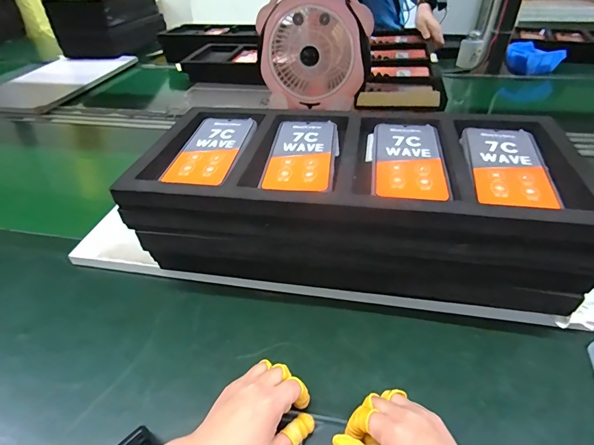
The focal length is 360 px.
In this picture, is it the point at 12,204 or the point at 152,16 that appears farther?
the point at 152,16

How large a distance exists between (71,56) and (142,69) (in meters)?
0.267

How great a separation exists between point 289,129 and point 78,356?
0.379 meters

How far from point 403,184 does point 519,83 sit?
1055 millimetres

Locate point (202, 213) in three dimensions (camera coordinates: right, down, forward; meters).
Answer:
(-0.100, -0.010, 0.378)

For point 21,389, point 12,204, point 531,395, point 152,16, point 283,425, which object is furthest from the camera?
point 152,16

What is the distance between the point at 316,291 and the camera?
1.532 ft

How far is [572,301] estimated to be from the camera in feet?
1.196

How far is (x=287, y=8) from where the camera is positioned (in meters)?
0.755

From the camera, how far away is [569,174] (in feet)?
1.195

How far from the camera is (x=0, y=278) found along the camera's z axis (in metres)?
0.533

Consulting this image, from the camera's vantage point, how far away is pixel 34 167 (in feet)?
4.165

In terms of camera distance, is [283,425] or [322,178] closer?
[283,425]

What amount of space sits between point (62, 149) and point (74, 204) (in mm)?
222

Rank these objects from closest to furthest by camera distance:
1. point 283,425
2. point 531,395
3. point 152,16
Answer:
point 283,425
point 531,395
point 152,16

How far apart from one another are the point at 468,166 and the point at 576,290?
0.159 m

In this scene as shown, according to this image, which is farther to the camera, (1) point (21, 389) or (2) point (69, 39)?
(2) point (69, 39)

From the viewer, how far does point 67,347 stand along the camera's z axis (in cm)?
43.3

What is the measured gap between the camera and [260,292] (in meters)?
0.485

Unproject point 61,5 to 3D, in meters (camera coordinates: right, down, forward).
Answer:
(-0.844, -0.777, 1.287)

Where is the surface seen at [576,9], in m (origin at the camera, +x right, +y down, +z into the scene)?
(1.297, -0.992, 1.670)

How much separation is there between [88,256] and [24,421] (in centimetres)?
21.5

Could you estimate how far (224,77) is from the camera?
3.457 feet
